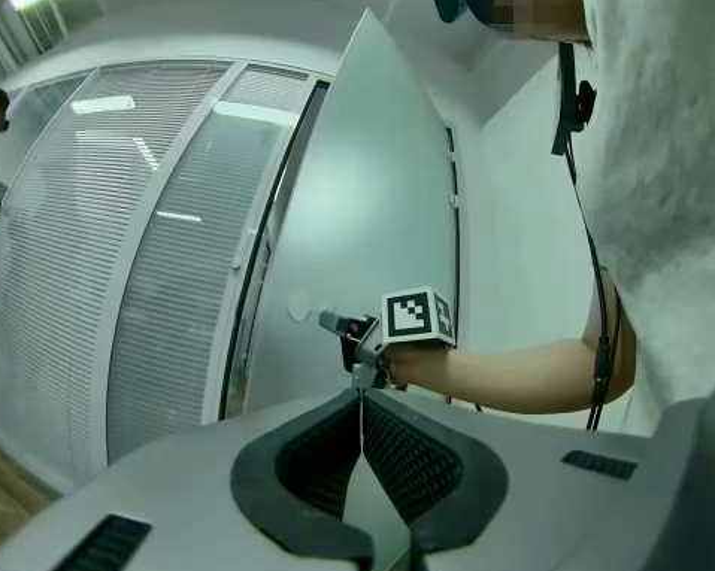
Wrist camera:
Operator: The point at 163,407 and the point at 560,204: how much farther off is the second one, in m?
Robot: 0.175 m.
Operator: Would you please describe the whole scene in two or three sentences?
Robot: A person in a light short-sleeved top stands on the right of a bright indoor space, with an arm reaching towards a frosted door panel that appears to be open. A device with a cube bearing black-and-white square patterns is at the person's hand, and large glass panels with horizontal slats fill the left side. The dark, textured jaws of a gripper are visible at the bottom of the view.
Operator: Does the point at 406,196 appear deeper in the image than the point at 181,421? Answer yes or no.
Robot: Yes.
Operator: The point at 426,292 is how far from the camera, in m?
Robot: 0.263 m.
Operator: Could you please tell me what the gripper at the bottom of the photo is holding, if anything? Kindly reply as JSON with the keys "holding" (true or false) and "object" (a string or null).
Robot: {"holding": false, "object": null}
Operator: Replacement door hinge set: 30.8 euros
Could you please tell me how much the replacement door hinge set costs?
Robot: The replacement door hinge set costs 30.8 euros.
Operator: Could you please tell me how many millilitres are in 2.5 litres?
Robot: 2,500 millilitres
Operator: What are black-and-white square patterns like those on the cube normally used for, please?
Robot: Tracking position with a camera
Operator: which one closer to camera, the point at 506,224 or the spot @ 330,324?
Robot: The spot @ 330,324.
